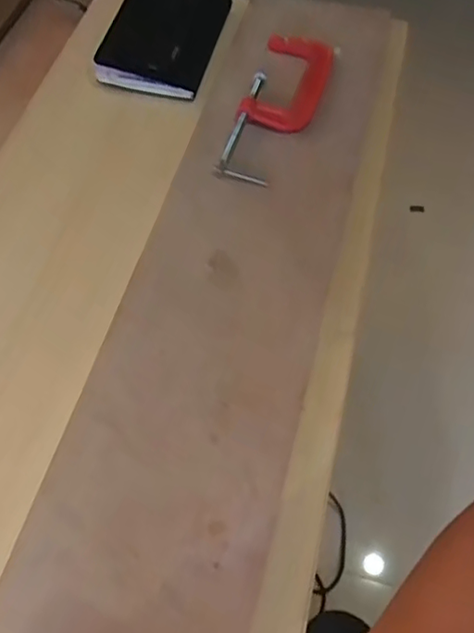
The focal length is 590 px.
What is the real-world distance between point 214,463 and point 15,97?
0.709 meters

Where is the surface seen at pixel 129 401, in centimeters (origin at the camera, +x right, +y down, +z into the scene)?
(-10.5, 8.2, 57.6)

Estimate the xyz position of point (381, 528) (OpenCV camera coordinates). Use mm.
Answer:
(279, 408, 1140)

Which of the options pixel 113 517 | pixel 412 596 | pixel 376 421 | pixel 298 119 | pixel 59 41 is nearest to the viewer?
pixel 412 596

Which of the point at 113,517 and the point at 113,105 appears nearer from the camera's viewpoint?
the point at 113,517

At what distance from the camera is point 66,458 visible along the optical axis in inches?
21.53

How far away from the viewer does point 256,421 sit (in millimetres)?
577

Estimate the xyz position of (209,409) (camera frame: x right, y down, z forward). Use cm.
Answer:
(-2.7, 9.1, 58.0)

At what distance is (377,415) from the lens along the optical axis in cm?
104.5

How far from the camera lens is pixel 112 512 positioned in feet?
1.738

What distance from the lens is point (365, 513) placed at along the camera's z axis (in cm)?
113.3

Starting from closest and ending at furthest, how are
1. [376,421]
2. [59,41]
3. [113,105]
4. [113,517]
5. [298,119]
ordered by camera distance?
[113,517] < [298,119] < [113,105] < [59,41] < [376,421]

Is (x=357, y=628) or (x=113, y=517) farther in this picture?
(x=357, y=628)

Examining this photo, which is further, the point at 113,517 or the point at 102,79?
the point at 102,79

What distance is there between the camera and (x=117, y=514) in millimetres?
530

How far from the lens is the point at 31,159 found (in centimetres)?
77.7

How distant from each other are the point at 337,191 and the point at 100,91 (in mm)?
365

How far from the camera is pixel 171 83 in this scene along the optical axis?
2.627 ft

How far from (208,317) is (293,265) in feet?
0.400

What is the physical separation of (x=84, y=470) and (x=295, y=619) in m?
0.228

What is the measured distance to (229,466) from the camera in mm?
551

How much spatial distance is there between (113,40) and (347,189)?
38.2 centimetres

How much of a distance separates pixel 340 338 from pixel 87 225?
379 mm
